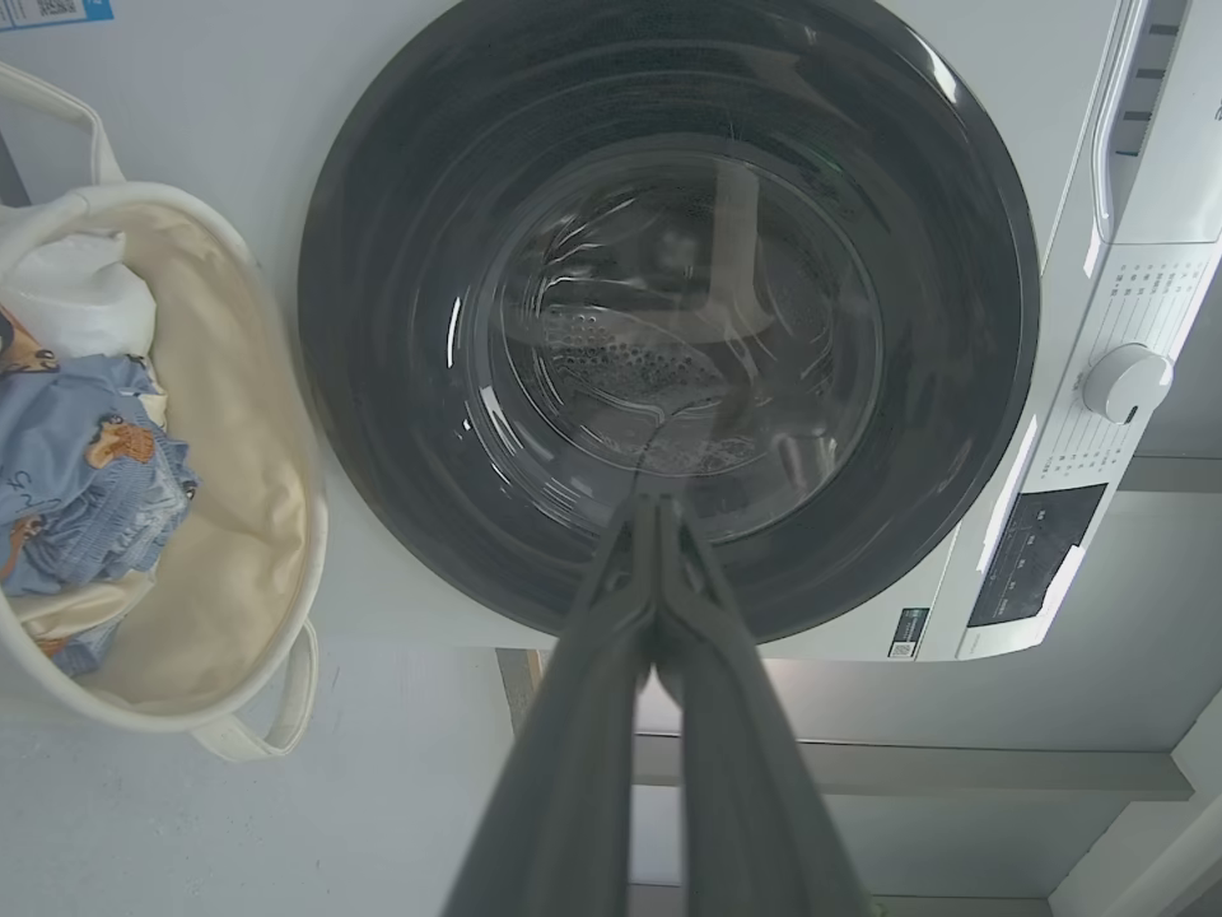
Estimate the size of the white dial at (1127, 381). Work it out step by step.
True span ≈ 5.5 cm
Opposite edges: (1107, 418), (1146, 347)
Span in the image = √((1146 − 1107)² + (418 − 347)²) = 81 px
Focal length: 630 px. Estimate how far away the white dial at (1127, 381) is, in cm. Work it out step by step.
Depth = focal length × true span ÷ span in the image = 630 × 5.5 ÷ 81 = 42.8 cm
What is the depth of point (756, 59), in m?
0.325
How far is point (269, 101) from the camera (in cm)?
36.5
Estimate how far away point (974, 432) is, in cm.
43.3
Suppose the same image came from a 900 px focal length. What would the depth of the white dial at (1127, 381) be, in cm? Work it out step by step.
Depth = focal length × true span ÷ span in the image = 900 × 5.5 ÷ 81 = 61.1 cm
